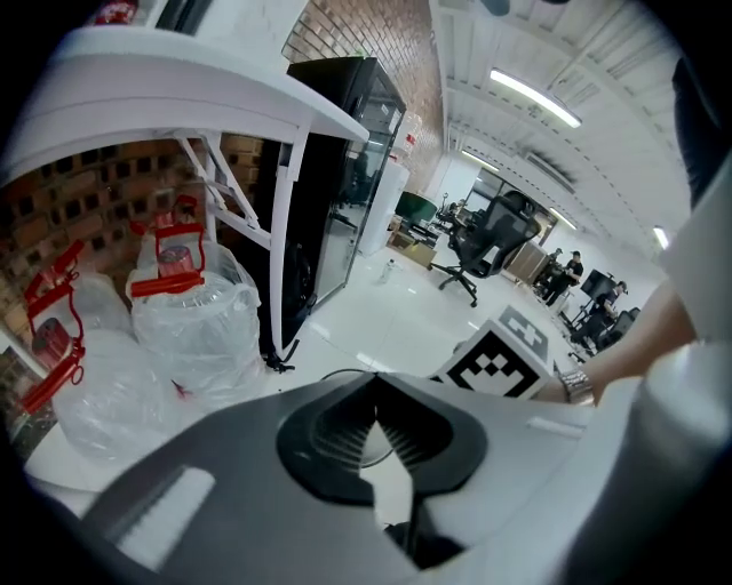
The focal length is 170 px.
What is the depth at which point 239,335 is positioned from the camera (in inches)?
11.40

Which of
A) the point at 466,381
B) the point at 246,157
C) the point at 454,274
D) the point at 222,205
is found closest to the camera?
the point at 466,381

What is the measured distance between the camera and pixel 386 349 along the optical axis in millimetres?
853

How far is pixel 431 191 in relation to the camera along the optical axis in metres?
4.638

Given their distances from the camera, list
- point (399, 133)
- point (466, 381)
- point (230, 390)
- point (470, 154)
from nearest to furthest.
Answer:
point (466, 381)
point (230, 390)
point (399, 133)
point (470, 154)

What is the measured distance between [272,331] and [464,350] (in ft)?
1.785

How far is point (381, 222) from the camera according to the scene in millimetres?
1436

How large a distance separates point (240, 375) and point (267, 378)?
27.9 centimetres

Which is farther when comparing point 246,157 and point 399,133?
point 399,133

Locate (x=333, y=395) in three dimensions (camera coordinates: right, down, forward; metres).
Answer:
(-0.018, 0.052, 0.075)

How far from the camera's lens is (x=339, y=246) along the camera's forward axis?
0.763m

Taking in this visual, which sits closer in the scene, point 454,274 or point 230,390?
point 230,390

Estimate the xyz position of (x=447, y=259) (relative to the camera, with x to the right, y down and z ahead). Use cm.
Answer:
(114.0, -44.0, 240.6)

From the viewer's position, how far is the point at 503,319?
4.36 inches

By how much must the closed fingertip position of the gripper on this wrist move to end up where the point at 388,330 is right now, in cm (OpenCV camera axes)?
(9.3, 18.1, 84.9)

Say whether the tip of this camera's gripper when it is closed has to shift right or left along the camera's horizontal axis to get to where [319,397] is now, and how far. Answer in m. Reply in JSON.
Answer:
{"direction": "left", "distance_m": 0.032}

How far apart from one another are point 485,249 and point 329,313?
1.327m

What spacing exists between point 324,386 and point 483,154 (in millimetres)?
6254

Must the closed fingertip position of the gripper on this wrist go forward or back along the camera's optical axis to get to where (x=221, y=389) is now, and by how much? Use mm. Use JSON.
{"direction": "forward", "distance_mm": 155}

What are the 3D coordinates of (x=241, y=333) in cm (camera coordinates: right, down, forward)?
(-26.0, 8.8, 29.6)

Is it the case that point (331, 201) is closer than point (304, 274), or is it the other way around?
point (331, 201)

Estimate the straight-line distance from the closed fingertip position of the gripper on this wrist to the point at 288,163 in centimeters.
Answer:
33.4

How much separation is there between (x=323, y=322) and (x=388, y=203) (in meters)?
1.071

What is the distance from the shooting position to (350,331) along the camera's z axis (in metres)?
0.858

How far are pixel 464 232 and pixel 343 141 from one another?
1.428 meters

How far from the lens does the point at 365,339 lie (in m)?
0.852

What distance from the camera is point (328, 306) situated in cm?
94.1
